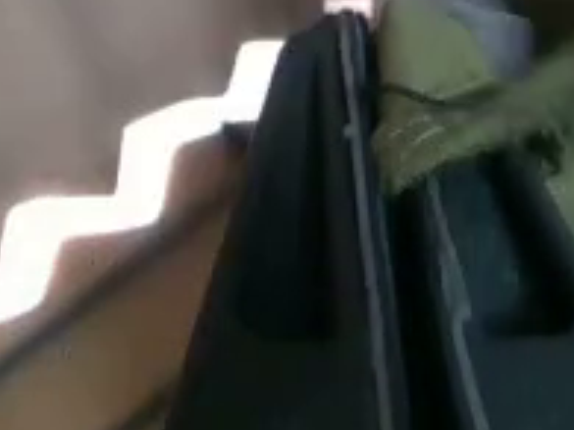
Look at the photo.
depth at pixel (172,219): 123.6 cm
depth at pixel (234,25): 119.7 cm
depth at pixel (172,187): 126.2 cm
